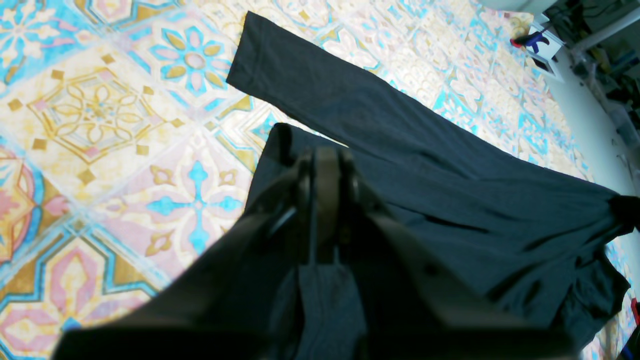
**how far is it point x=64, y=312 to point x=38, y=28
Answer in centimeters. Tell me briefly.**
20 centimetres or so.

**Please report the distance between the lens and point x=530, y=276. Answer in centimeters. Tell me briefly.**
About 34 centimetres.

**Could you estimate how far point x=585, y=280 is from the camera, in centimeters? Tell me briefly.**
That's 38 centimetres.

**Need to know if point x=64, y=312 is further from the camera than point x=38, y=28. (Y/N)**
N

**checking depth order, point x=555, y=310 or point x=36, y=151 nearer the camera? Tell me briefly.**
That would be point x=36, y=151.

